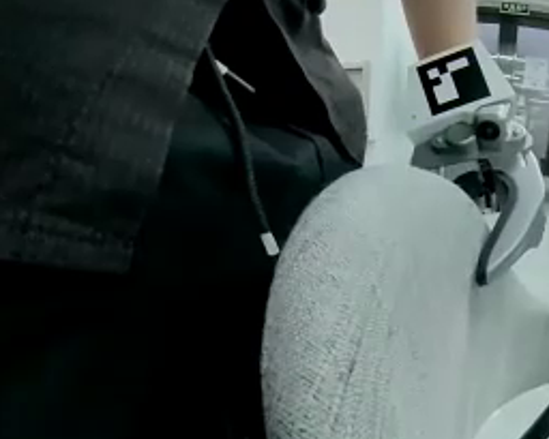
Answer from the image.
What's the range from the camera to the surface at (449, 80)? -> The camera is 24.8 centimeters from the surface at (449, 80).
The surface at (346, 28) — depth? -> Estimated at 238.7 centimeters.
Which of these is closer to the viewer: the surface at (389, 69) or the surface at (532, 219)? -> The nearer one is the surface at (532, 219).
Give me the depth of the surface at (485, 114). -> I'd say 22.3 centimeters.
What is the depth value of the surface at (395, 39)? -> It's 250.5 centimeters away.
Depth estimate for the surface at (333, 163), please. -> Maybe 20.8 centimeters.
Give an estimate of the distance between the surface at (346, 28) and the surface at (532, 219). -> Looks like 263.4 centimeters.
